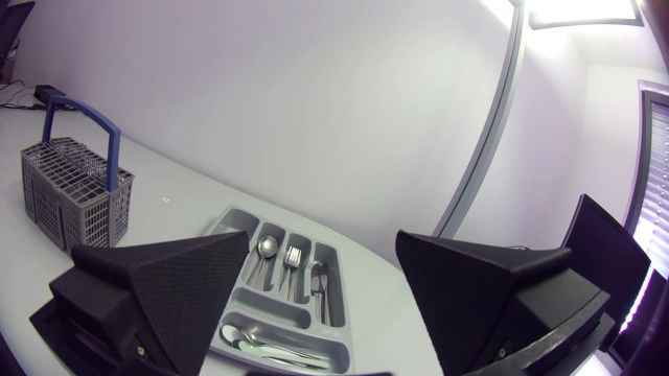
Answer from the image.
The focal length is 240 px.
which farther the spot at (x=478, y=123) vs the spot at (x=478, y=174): spot at (x=478, y=123)
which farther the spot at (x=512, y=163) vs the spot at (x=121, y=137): spot at (x=512, y=163)
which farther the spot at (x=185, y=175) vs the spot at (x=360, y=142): spot at (x=360, y=142)
